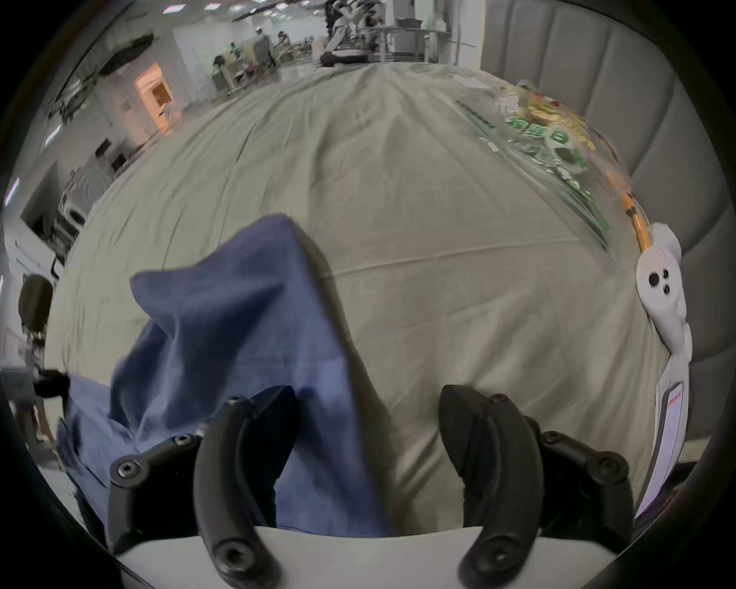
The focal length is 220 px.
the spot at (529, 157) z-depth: 13 centimeters.
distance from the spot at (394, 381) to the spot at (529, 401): 7 centimeters.
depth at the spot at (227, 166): 15 centimeters.
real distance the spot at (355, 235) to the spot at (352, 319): 4 centimeters.
